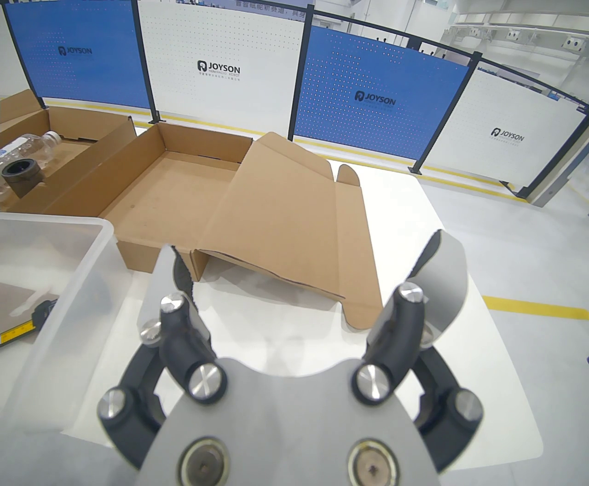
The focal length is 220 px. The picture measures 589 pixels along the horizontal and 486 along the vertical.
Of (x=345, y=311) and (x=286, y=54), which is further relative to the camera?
(x=286, y=54)

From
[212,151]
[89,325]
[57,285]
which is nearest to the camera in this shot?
[89,325]

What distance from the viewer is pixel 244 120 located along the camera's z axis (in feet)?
7.62

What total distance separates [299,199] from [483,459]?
409 millimetres

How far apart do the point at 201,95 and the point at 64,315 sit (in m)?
2.61

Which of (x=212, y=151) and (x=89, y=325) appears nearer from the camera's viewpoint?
(x=89, y=325)

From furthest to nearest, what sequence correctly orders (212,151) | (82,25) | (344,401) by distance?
(82,25) → (212,151) → (344,401)

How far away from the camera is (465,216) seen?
1876mm

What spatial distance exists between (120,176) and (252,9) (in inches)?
88.60

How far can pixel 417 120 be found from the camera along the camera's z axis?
6.914ft

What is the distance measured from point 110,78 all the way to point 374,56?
8.506 feet

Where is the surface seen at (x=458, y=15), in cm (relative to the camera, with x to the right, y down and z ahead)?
(183.3, -243.2, 217.8)

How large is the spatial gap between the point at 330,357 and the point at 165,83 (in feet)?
9.27

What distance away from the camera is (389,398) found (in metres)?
0.06

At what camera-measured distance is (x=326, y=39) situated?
5.795ft

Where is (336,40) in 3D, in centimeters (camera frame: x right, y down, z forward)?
(36.0, -161.6, 175.8)

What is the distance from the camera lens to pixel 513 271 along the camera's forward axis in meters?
1.49

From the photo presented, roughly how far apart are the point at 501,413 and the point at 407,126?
97.99 inches

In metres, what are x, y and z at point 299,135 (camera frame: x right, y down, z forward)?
(0.071, -1.072, 2.372)

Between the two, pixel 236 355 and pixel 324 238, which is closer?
pixel 236 355

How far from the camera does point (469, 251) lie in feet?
5.16

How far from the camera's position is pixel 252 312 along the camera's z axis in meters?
0.28

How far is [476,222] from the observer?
1842 mm
